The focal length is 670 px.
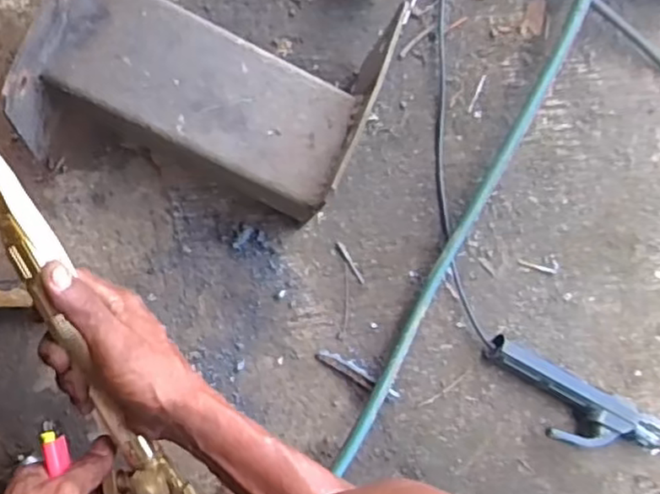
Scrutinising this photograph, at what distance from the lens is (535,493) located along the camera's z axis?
62.1 centimetres

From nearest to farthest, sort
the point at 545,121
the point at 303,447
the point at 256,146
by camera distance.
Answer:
the point at 256,146
the point at 303,447
the point at 545,121

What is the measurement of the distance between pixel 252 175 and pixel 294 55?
0.545 ft

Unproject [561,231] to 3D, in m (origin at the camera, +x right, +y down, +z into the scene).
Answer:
(0.218, -0.012, 0.664)

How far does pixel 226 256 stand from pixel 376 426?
8.16 inches

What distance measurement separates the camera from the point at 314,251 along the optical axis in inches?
24.19

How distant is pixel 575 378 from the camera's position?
0.621 m

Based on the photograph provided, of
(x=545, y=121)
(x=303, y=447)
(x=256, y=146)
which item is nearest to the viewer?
(x=256, y=146)

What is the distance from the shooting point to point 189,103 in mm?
513

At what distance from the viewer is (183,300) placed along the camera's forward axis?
59.2cm

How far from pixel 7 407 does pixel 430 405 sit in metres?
0.380

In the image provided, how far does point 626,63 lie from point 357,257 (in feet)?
1.049

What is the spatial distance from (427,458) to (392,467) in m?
0.033

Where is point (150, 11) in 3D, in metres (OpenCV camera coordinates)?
(-0.136, -0.175, 0.521)

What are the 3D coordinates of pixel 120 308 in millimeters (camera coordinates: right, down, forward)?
(-140, 41, 435)

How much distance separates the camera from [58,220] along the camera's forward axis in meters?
0.579

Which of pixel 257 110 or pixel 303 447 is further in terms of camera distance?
pixel 303 447

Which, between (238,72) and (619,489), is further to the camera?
(619,489)

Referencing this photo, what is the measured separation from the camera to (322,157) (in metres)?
0.533

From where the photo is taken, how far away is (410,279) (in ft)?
2.068

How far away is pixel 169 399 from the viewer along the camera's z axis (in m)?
0.415

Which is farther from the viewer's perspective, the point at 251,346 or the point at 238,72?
the point at 251,346

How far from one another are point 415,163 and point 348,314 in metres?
0.155
